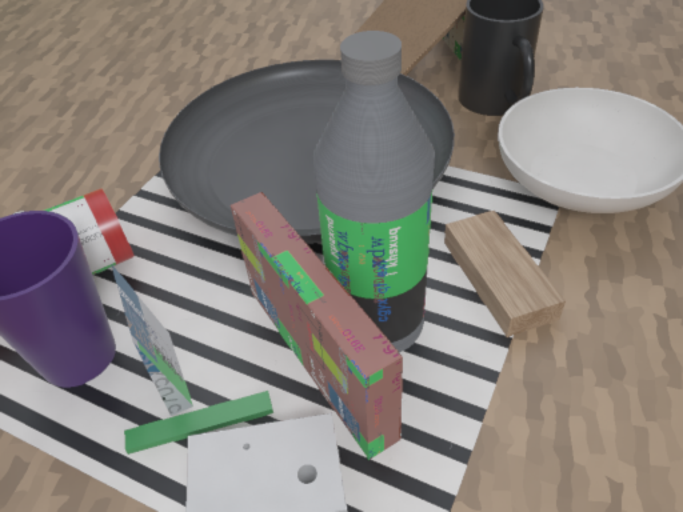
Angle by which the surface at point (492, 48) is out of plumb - 0 degrees
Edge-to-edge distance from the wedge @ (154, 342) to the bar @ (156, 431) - 0.5 cm
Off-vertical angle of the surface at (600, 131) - 52 degrees
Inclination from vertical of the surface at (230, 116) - 65 degrees
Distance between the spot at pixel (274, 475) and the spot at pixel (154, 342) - 11.9 cm
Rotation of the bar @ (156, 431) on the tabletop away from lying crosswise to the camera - 16 degrees
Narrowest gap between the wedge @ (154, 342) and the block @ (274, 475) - 3.8 cm
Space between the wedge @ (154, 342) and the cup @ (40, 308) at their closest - 1.4 cm
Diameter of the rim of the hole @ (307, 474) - 1.1 cm
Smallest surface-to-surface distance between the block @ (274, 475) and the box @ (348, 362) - 0.9 cm
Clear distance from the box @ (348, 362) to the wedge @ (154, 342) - 6.8 cm
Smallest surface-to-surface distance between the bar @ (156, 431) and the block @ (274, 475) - 1.7 cm
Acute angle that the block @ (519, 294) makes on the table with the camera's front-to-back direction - 16 degrees
